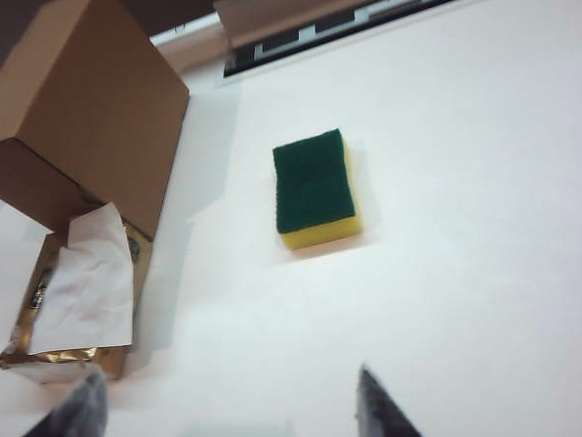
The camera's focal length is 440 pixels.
Operator: how far is the hand from the sponge at the finger tips
(Unit: cm)
Robot: 29.0 centimetres, roughly.
Operator: Camera view: the box at (72, 133) left or right of the gripper?
Robot: Left!
Operator: I need the approach-axis distance from the fingertips to the box at (72, 133). (Unit: cm)
Robot: About 30.5 centimetres, forward only.
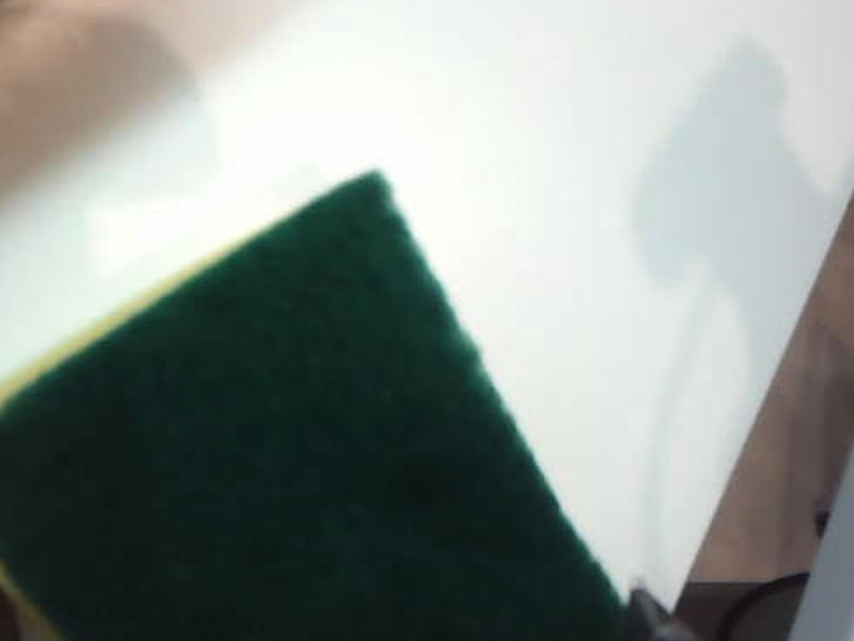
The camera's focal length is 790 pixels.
Operator: how far is the hand from the sponge at the finger tips
(Unit: cm)
Robot: 2.8 centimetres, roughly.
